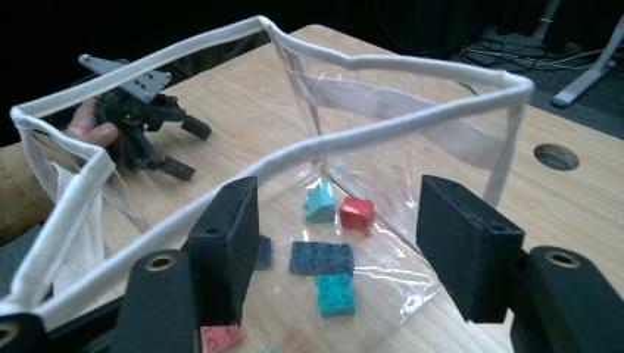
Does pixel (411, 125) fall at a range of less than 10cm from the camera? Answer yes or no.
no
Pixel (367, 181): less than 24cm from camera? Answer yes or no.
no
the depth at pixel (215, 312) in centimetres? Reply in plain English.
Somewhere near 7.3cm.
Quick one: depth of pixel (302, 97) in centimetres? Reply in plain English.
About 26.1cm.
